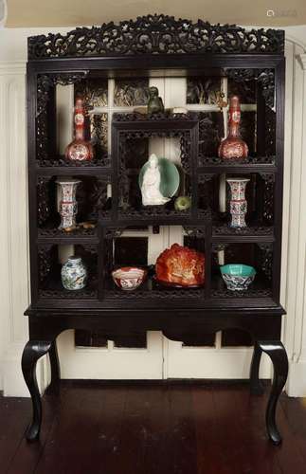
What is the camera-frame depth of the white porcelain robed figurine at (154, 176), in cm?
249.0
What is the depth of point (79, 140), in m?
2.52
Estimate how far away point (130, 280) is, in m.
2.54
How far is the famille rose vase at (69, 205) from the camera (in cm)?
256.6
